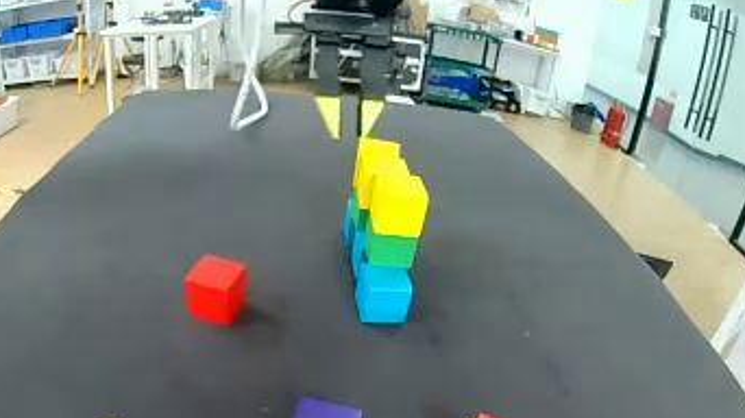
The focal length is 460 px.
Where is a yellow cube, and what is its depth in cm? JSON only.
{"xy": [397, 190], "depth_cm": 27.4}
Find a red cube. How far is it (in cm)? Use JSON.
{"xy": [214, 281], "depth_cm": 28.0}
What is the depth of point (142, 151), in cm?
52.6
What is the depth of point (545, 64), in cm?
403.6
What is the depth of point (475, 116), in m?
0.810
